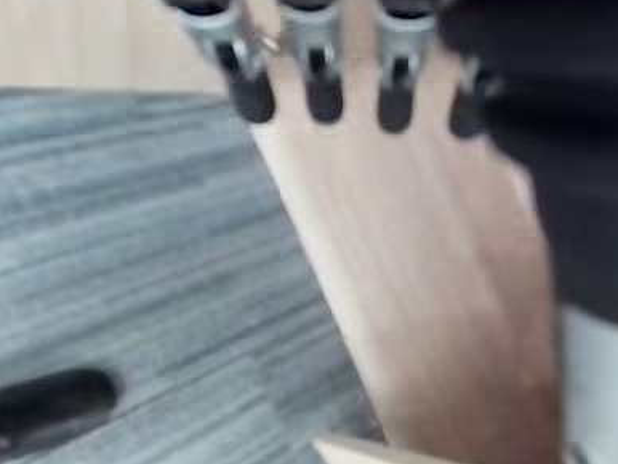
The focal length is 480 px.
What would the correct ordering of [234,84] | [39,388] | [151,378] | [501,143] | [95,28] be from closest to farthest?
1. [501,143]
2. [234,84]
3. [95,28]
4. [39,388]
5. [151,378]

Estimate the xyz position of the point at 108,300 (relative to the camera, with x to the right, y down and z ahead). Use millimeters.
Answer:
(-209, 71, 565)

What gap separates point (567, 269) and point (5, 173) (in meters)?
0.617

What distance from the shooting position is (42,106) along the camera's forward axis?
58.6cm

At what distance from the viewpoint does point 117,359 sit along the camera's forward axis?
55.5cm

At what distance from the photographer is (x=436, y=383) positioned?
0.610 metres

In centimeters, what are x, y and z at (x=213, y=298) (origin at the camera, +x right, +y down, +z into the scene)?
(-10.9, 7.7, 60.1)

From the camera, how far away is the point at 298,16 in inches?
5.21

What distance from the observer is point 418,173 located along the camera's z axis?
0.668 metres

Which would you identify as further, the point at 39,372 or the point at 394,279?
the point at 394,279

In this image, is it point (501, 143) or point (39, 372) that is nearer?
point (501, 143)

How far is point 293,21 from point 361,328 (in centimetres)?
50.0

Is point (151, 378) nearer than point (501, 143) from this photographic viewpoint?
No

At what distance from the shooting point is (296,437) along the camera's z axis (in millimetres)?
598

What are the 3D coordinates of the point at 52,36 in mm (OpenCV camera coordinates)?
(-211, -165, 448)

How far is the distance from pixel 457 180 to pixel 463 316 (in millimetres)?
200

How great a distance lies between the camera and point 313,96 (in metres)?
0.173

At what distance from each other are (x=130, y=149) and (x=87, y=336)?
21.2 cm

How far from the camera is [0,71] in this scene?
49.3cm

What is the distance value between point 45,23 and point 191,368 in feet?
1.184

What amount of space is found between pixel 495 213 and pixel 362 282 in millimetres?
258

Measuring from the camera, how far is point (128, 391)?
55.2 centimetres

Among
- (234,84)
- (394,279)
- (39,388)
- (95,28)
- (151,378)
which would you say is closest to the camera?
(234,84)
